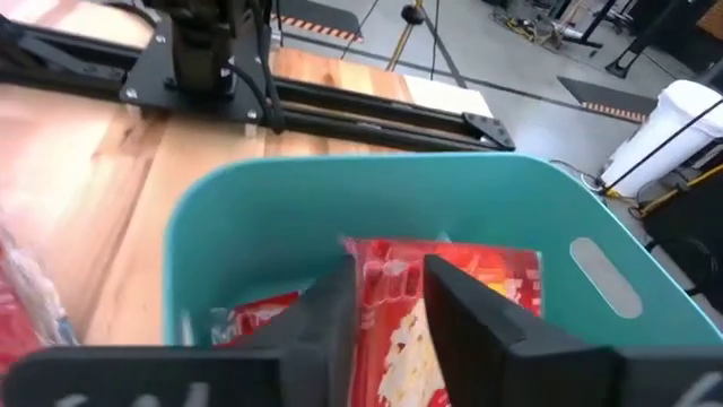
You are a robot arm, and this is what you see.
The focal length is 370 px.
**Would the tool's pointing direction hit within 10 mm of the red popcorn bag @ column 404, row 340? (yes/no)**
no

